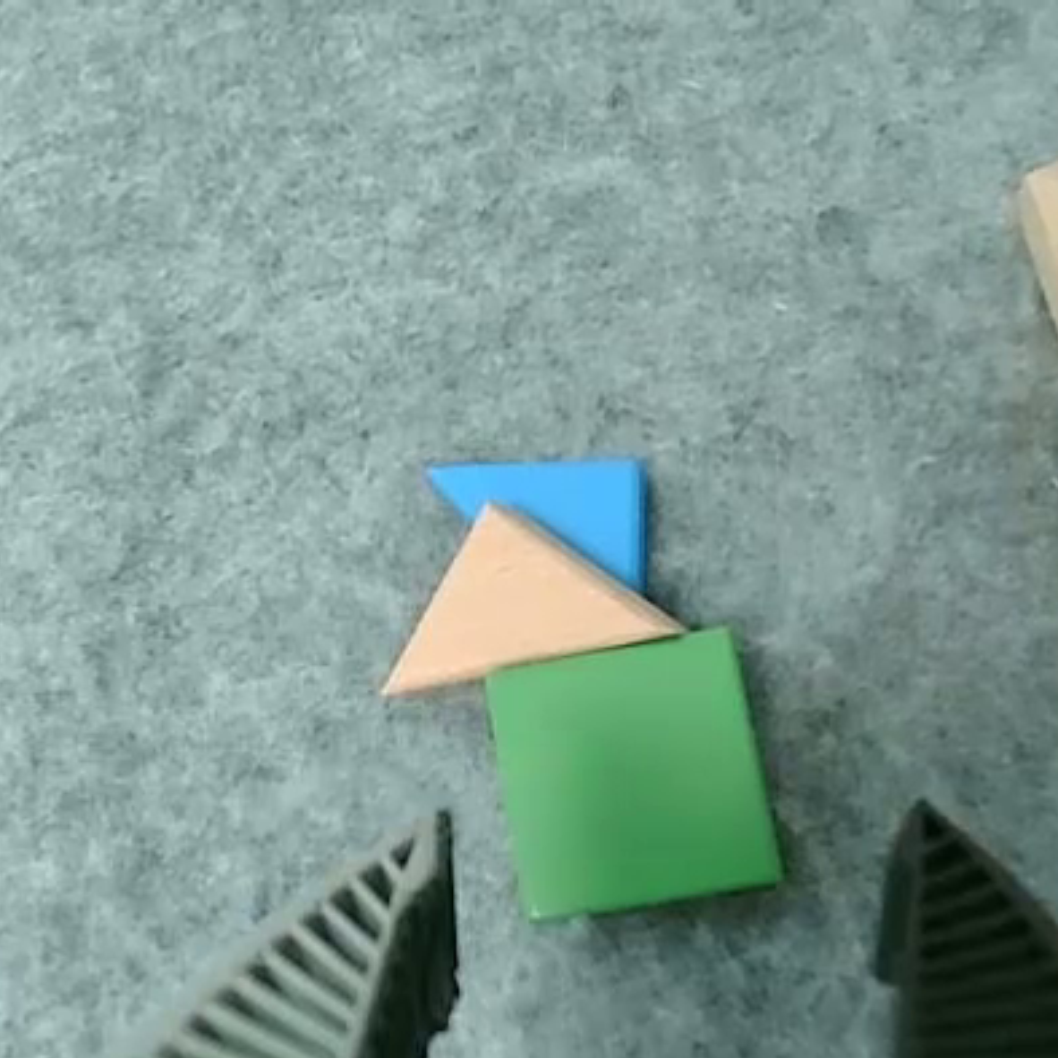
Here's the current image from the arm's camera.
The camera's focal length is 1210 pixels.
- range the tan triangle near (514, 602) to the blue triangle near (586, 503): 20 millimetres.
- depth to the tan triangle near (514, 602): 156 millimetres.
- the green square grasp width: 31 millimetres.
